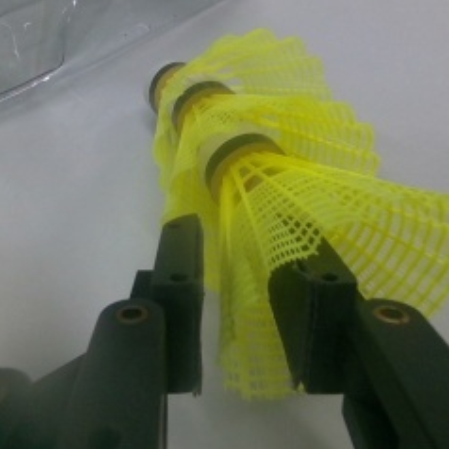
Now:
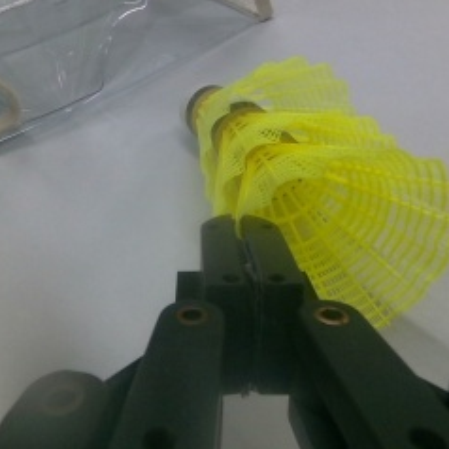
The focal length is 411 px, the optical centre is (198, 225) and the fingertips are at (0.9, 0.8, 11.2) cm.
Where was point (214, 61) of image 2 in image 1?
[189, 33]
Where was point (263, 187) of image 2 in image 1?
[222, 180]
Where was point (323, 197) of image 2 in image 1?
[292, 194]
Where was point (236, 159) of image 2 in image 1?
[191, 148]
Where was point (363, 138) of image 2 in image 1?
[337, 127]
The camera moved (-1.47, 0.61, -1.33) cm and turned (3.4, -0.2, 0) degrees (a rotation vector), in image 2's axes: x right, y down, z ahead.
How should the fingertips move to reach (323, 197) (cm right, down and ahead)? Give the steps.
In image 1: (292, 194)
Lens distortion: small
With the camera's turn undone = (292, 194) rotated by (-3.4, 0.2, 0) degrees = (293, 218)
Shift in x = 293 - 323 = -30 px
Pixels from centre = 293 - 198 = 95 px
Depth = (focal length · move right - pixels from centre · move ahead) / shift = (411 · (-1.47) - 95 · (-1.33)) / (-30) = (-604.17 - (-126.35)) / (-30) = -477.82 / (-30) = 15.9 cm
Right of the camera = (x - centre x) · depth / focal length = (323 - 198) · 15.9 / 411 = 4.8 cm
Down from the camera = (y - centre y) · depth / focal length = (197 - 225) · 15.9 / 411 = -1.1 cm
From the fingertips = (right, down, depth) - fingertips = (4.8, -1.1, 15.9) - (0.9, 0.8, 11.2) = (3.9, -1.9, 4.7) cm
Between the fingers? no
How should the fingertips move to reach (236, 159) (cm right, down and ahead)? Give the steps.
In image 1: (191, 148)
Lens distortion: small
With the camera's turn undone = (191, 148) rotated by (-3.4, 0.2, 0) degrees = (192, 173)
Shift in x = 192 - 236 = -44 px
Pixels from centre = 192 - 198 = -6 px
Depth = (focal length · move right - pixels from centre · move ahead) / shift = (411 · (-1.47) - (-6) · (-1.33)) / (-44) = (-604.17 - 7.98) / (-44) = -612.15 / (-44) = 13.9 cm
Right of the camera = (x - centre x) · depth / focal length = (236 - 198) · 13.9 / 411 = 1.3 cm
Down from the camera = (y - centre y) · depth / focal length = (159 - 225) · 13.9 / 411 = -2.2 cm
From the fingertips = (right, down, depth) - fingertips = (1.3, -2.2, 13.9) - (0.9, 0.8, 11.2) = (0.4, -3.0, 2.7) cm
Between the fingers? no
